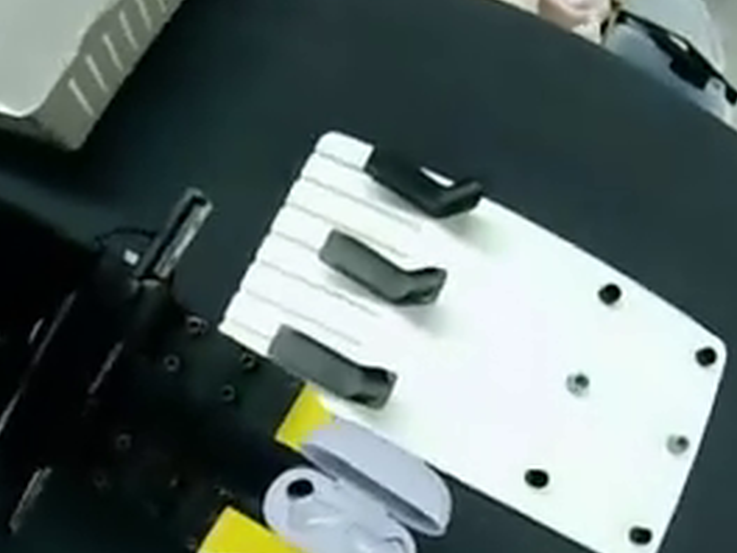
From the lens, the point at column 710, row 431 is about 34 centimeters away.
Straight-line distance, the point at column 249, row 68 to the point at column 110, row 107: 10 centimeters.
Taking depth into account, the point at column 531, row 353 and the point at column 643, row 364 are 8 centimeters apart.
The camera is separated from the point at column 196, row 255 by 35 centimeters.
